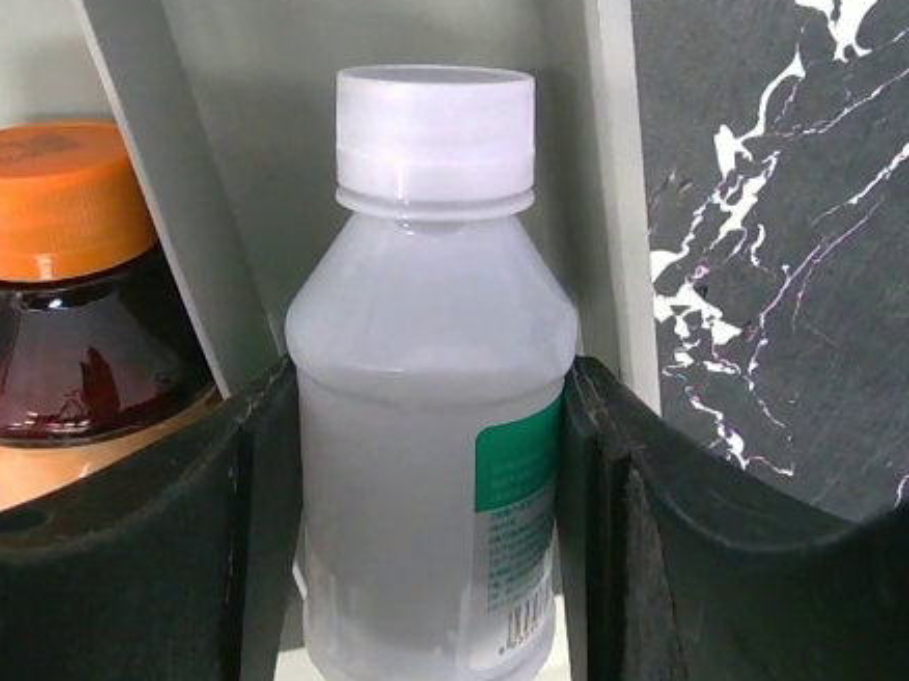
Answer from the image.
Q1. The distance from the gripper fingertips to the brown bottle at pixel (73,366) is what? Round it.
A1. approx. 6 centimetres

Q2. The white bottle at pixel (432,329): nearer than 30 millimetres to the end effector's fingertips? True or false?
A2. false

